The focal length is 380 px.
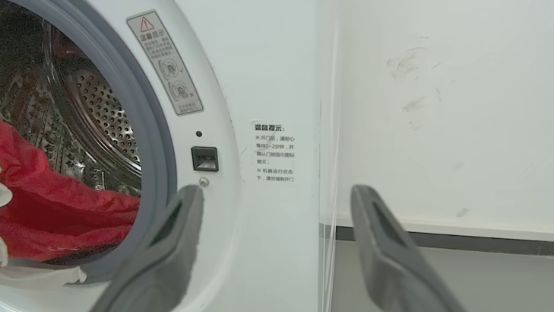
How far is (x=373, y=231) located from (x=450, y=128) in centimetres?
84.0

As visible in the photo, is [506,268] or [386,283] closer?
[386,283]

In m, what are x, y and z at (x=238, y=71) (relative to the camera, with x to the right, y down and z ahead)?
(-0.028, -0.059, 0.265)

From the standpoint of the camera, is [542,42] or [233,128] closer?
[233,128]

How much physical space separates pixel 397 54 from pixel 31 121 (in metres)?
0.747

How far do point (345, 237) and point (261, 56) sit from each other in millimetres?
792

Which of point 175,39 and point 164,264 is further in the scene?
point 175,39

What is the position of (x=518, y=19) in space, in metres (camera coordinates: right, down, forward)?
(0.472, -0.267, 0.740)

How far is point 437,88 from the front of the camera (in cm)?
82.3

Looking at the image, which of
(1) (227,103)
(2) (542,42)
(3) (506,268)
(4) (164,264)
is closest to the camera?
(4) (164,264)

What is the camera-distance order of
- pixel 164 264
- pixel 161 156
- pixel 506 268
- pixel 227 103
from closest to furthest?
pixel 164 264 < pixel 227 103 < pixel 161 156 < pixel 506 268

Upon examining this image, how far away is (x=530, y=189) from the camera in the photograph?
2.777ft

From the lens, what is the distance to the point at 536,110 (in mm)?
789

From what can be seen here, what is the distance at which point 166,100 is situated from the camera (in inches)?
12.13

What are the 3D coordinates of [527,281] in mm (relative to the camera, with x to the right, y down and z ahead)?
(567, 283, 828)

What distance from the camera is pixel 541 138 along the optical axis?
0.805 meters

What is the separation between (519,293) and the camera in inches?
31.28

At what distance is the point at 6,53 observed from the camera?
616 millimetres

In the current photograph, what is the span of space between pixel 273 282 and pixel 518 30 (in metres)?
0.730

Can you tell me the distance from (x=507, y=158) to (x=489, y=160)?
0.036 m

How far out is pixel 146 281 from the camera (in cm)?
7.5

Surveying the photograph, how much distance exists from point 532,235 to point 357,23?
641 millimetres

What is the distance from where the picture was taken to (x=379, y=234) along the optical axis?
0.297 ft
